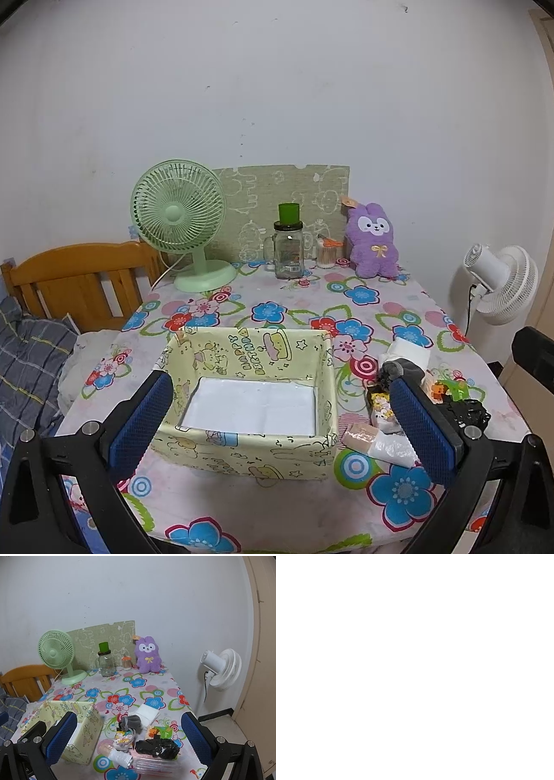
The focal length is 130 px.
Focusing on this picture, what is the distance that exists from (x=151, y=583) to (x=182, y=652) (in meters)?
0.497

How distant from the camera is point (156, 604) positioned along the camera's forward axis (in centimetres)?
68.5

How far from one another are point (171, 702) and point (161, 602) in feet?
1.902

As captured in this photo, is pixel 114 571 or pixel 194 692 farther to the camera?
pixel 194 692

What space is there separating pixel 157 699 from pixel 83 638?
584 millimetres

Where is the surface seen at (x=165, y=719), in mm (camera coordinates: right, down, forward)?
(89, 163, 366)

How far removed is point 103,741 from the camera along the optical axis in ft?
0.990

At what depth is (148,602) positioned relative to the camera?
2.224 feet

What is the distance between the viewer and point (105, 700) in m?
0.483

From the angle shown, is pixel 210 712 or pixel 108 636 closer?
pixel 108 636

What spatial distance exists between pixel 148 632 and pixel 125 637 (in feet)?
0.473

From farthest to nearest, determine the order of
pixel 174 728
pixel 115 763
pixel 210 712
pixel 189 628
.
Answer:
pixel 210 712
pixel 189 628
pixel 174 728
pixel 115 763

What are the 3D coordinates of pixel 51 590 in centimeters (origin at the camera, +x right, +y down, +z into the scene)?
(-56.0, -53.8, 56.7)

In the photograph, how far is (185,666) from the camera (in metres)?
0.854

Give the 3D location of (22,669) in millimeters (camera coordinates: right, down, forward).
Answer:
(-969, -12, 715)

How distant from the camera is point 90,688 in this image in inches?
22.87

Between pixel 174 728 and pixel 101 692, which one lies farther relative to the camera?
pixel 101 692

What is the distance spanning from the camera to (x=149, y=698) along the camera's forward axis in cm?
47.8

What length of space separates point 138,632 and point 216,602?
0.623 metres

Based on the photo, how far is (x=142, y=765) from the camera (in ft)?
0.734

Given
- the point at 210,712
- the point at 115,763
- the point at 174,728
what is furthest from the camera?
the point at 210,712

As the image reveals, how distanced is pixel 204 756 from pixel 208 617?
905 millimetres

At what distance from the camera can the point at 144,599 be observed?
0.669 m
